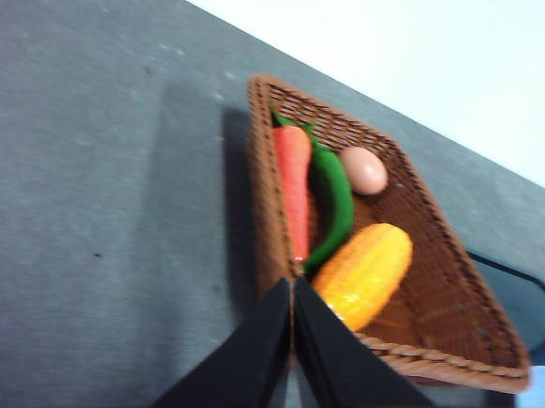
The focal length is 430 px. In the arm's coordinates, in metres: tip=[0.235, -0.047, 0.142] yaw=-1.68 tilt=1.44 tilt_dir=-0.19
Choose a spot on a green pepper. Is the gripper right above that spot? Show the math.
Green pepper: at (334, 200)
Going straight down, the gripper lands: below the picture
Gap right in the picture ~ 0.083 m
Gap up in the picture ~ 0.220 m
Picture right, in the arm's axes = (cos(yaw), sin(yaw)) = (cos(-1.68), sin(-1.68)) = (-0.109, -0.994)
Picture up, in the arm's axes = (-sin(yaw), cos(yaw)) = (0.994, -0.109)
Move = gap right * picture right + gap up * picture up = 0.083 * (-0.109, -0.994) + 0.220 * (0.994, -0.109) = (0.210, -0.106) m
Goal = tip + move = (0.235, -0.047) + (0.210, -0.106) = (0.445, -0.153) m
Distance to move = sqrt(0.210**2 + (-0.106)**2) = 0.235 m
Lined up (within 0.02 m)? 0.235 >= 0.02, so no
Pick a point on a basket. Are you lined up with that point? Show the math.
Basket: at (459, 321)
Going straight down, the gripper lands: below the picture
Gap right in the picture ~ 0.190 m
Gap up in the picture ~ 0.139 m
Picture right, in the arm's axes = (cos(yaw), sin(yaw)) = (cos(-1.68), sin(-1.68)) = (-0.109, -0.994)
Picture up, in the arm's axes = (-sin(yaw), cos(yaw)) = (0.994, -0.109)
Move = gap right * picture right + gap up * picture up = 0.190 * (-0.109, -0.994) + 0.139 * (0.994, -0.109) = (0.117, -0.204) m
Goal = tip + move = (0.235, -0.047) + (0.117, -0.204) = (0.352, -0.251) m
Distance to move = sqrt(0.117**2 + (-0.204)**2) = 0.235 m
Lined up (within 0.02 m)? 0.235 >= 0.02, so no
